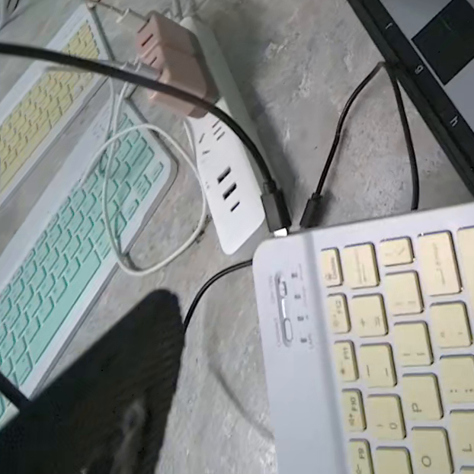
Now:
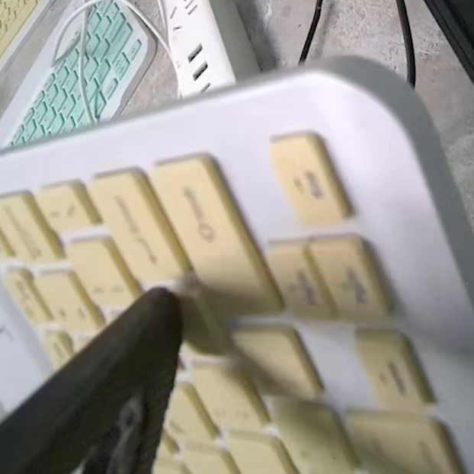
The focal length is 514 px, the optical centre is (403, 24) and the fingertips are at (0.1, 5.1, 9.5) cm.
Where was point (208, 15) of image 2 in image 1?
[236, 140]
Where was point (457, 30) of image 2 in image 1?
[458, 153]
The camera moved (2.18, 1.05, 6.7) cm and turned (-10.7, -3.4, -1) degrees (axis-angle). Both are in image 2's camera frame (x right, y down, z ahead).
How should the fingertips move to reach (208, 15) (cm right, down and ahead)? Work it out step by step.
In image 1: (236, 140)
Lens distortion: small
Corrected for the turn = (236, 140) rotated by (10.7, 3.4, 1) degrees = (272, 38)
Disparity in x = 272 - 208 = 64 px
Pixels from centre = 272 - 403 = -131 px
Depth = (focal length * move right - pixels from centre * move ahead) / disparity = (514 * 2.18 - (-131) * 6.7) / 64 = (1120.52 - (-877.7)) / 64 = 1998.22 / 64 = 31.2 cm
Right of the camera = (x - centre x) * depth / focal length = (208 - 403) * 31.2 / 514 = -11.8 cm
Down from the camera = (y - centre y) * depth / focal length = (15 - 24) * 31.2 / 514 = -0.5 cm
From the fingertips = (right, down, depth) - fingertips = (-11.8, -0.5, 31.2) - (0.1, 5.1, 9.5) = (-11.9, -5.6, 21.7) cm
Would closing now pinch that exact spot? no
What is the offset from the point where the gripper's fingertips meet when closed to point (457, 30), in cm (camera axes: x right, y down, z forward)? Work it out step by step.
In image 1: (458, 153)
Lens distortion: small
Corrected for the turn = (458, 153) rotated by (10.7, 3.4, 1) degrees = (486, 56)
Disparity in x = 486 - 457 = 29 px
Pixels from centre = 486 - 403 = 83 px
Depth = (focal length * move right - pixels from centre * move ahead) / disparity = (514 * 2.18 - 83 * 6.7) / 29 = (1120.52 - 556.1) / 29 = 564.42 / 29 = 19.5 cm
Right of the camera = (x - centre x) * depth / focal length = (457 - 403) * 19.5 / 514 = 2.0 cm
Down from the camera = (y - centre y) * depth / focal length = (30 - 24) * 19.5 / 514 = 0.2 cm
From the fingertips = (right, down, depth) - fingertips = (2.0, 0.2, 19.5) - (0.1, 5.1, 9.5) = (1.9, -4.9, 10.0) cm
Would closing now pinch that exact spot? no
